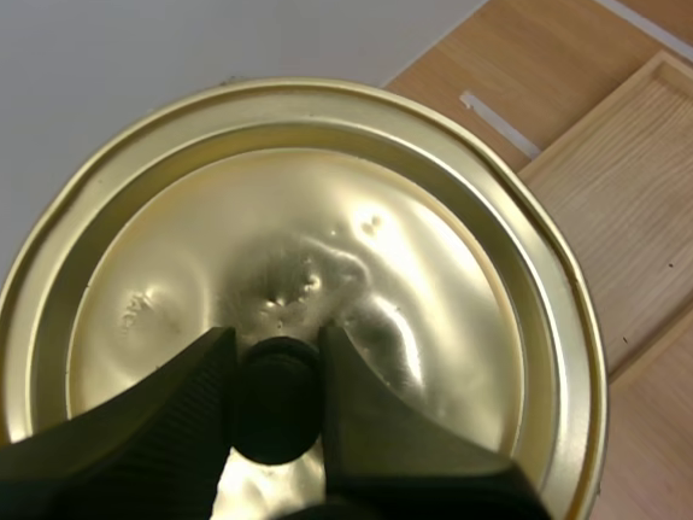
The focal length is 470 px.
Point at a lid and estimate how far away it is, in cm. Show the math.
Location: (266, 206)
Endpoints: (24, 245), (594, 318)
Apparent size = √((594 − 24)² + (318 − 245)²) = 575 px
Real size ≈ 16.9 cm
Distance from the camera = focal length × real size / apparent size = 470 × 16.9 / 575 = 13.8 cm
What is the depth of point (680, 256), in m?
0.383
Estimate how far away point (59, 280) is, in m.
0.142
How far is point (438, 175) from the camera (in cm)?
14.2
